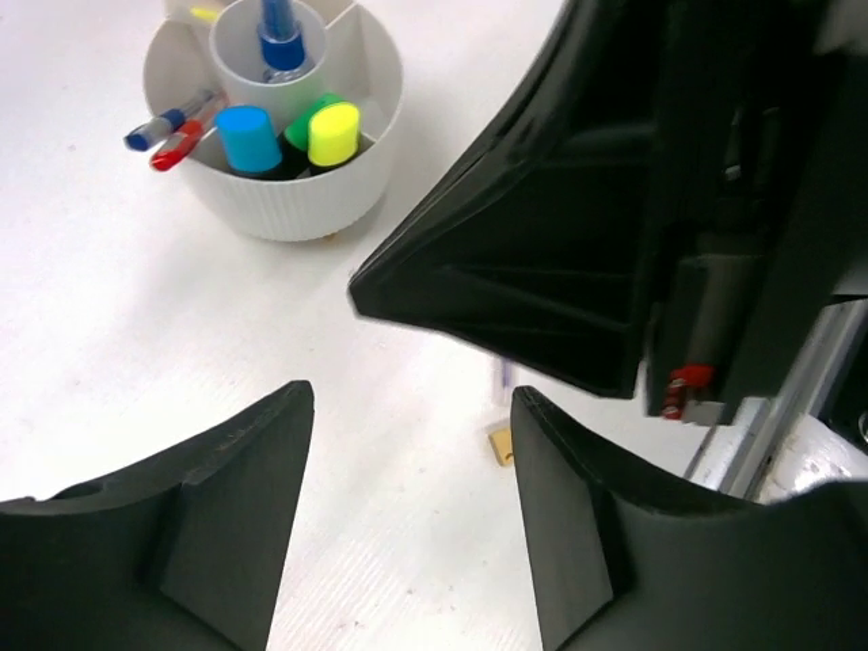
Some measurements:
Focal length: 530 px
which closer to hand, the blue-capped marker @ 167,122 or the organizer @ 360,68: The blue-capped marker
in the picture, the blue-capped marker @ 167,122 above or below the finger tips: Above
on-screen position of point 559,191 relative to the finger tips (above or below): Above
